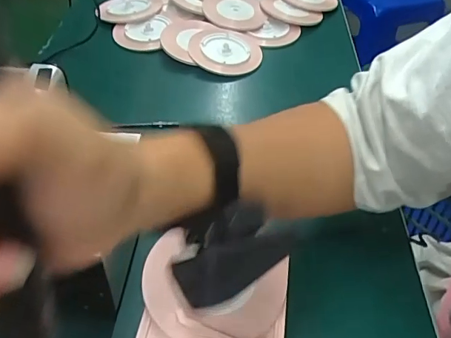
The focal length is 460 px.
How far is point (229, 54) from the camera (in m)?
0.633
